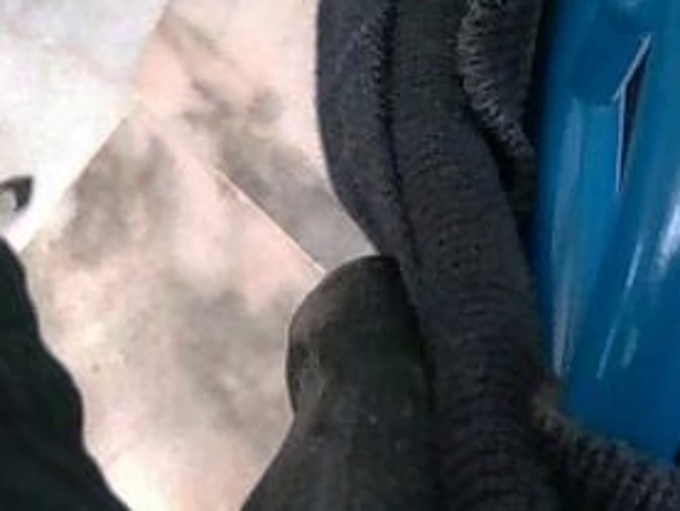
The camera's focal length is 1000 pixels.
The distance from the camera to the black knitted cloth at column 489, row 495 comes out to 0.057 m.
The distance from the camera to the spot at pixel column 435, row 234 comes out to 0.080 m.
The distance from the camera to the spot at pixel column 146, row 313 comes out to 0.913 m.
The distance from the camera to the spot at pixel column 249, row 109 comes out to 0.964 m.
The distance from the camera to the spot at pixel column 362, row 72 comes out to 0.093 m.
The distance from the camera to the spot at pixel column 570, row 23 comes out to 0.085 m.
